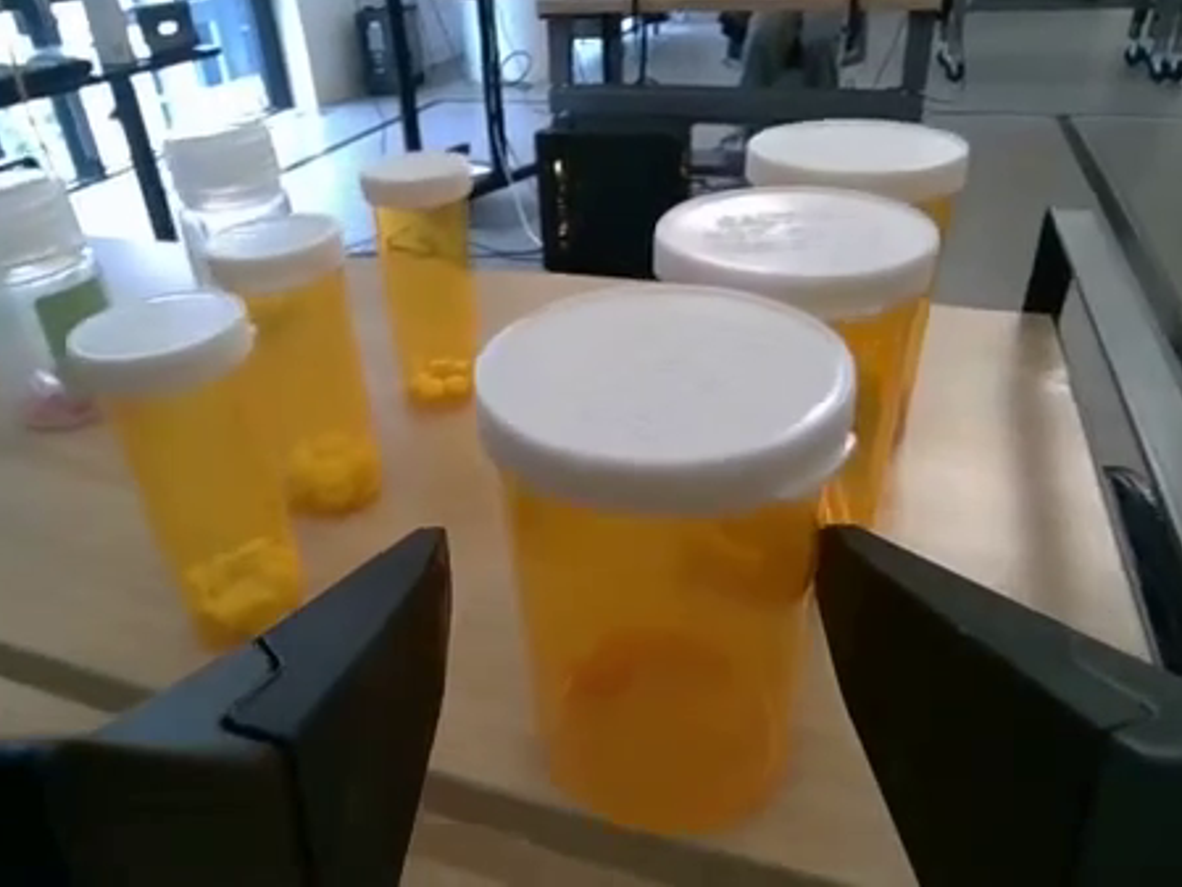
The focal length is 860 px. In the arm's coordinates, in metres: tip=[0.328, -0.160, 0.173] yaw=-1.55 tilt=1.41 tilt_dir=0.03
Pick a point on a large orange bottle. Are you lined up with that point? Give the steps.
Large orange bottle: at (662, 551)
Spot straight below the gripper: (648, 559)
Gap right in the picture: about 0.002 m
Gap up in the picture: about -0.013 m
Picture right, in the arm's axes = (cos(yaw), sin(yaw)) = (cos(-1.55), sin(-1.55)) = (0.021, -1.000)
Picture up, in the arm's axes = (-sin(yaw), cos(yaw)) = (1.000, 0.021)
Move = gap right * picture right + gap up * picture up = 0.002 * (0.021, -1.000) + (-0.013) * (1.000, 0.021) = (-0.013, -0.002) m
Goal = tip + move = (0.328, -0.160) + (-0.013, -0.002) = (0.315, -0.162) m
Distance to move = sqrt((-0.013)^2 + (-0.002)^2) = 0.013 m
Lined up (within 0.02 m)? 0.013 < 0.02, so yes
